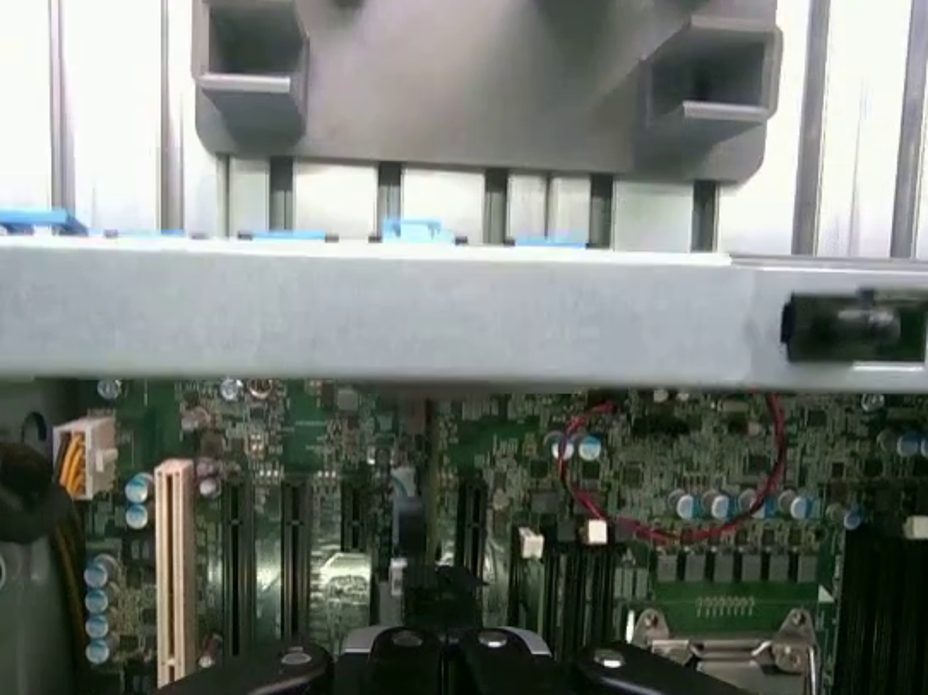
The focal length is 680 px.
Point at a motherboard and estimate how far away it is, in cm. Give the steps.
Position in the image: (310, 469)
Edges: (88, 534), (843, 556)
Size in the image = sqrt((843 - 88)^2 + (556 - 534)^2) = 755 px
Actual size: about 27.3 cm
Distance = focal length * actual size / size in the image = 680 * 27.3 / 755 = 24.6 cm
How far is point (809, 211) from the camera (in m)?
0.26
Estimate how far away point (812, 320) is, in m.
0.09
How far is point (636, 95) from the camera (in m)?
0.24
